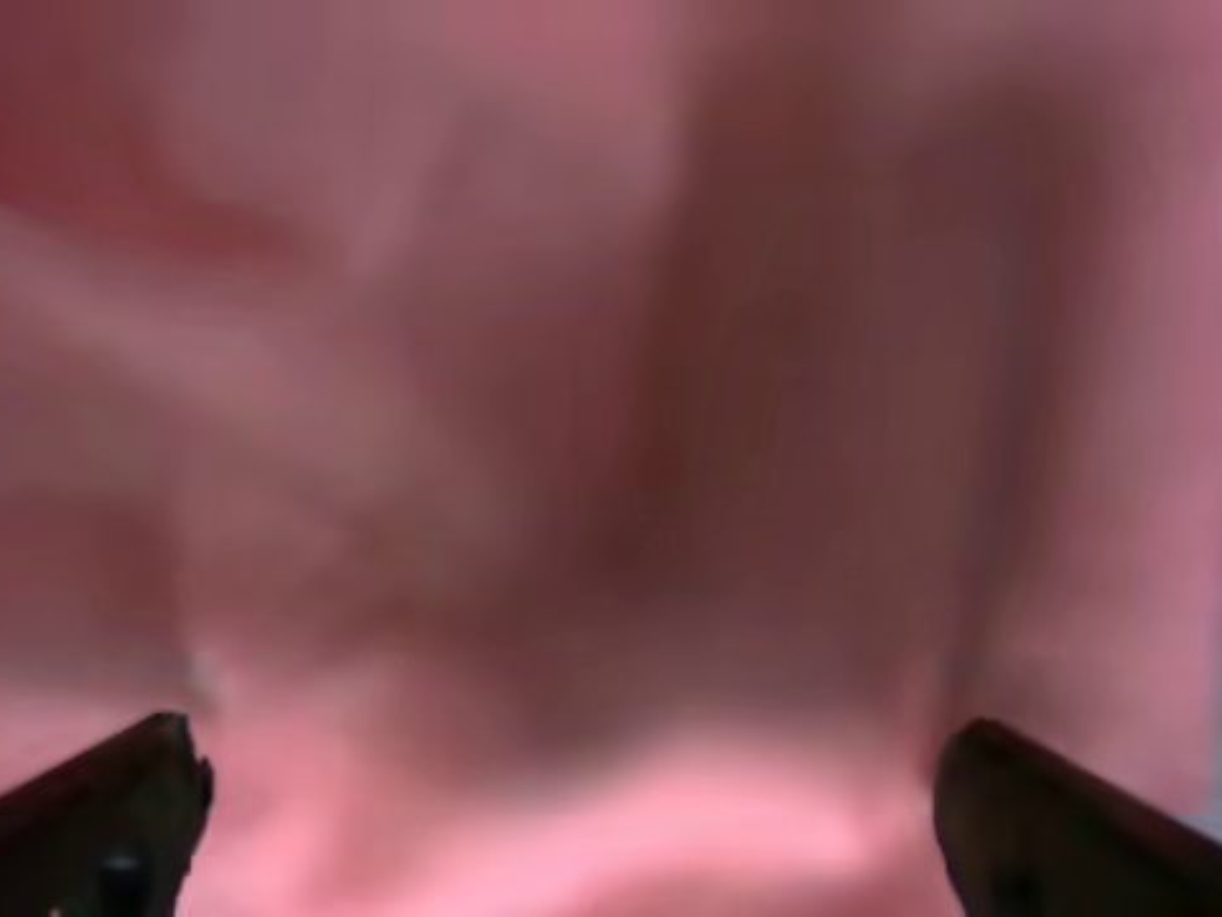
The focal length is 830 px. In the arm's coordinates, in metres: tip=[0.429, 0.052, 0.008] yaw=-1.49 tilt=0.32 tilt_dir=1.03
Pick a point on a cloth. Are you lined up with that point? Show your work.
Cloth: pixel (553, 398)
Spot straight below the gripper: (582, 729)
Offset right in the image ≈ -0.005 m
Offset up in the image ≈ 0.040 m
Image right, in the arm's axes = (cos(yaw), sin(yaw)) = (cos(-1.49), sin(-1.49)) = (0.081, -0.997)
Image up, in the arm's axes = (-sin(yaw), cos(yaw)) = (0.997, 0.081)
Move = offset right × image right + offset up × image up = -0.005 × (0.081, -0.997) + 0.040 × (0.997, 0.081) = (0.039, 0.008) m
Target = tip + move = (0.429, 0.052) + (0.039, 0.008) = (0.468, 0.060) m
Distance to move = √(0.039² + 0.008²) = 0.040 m
Lined up (within 0.02 m)? 0.040 ≥ 0.02, so no
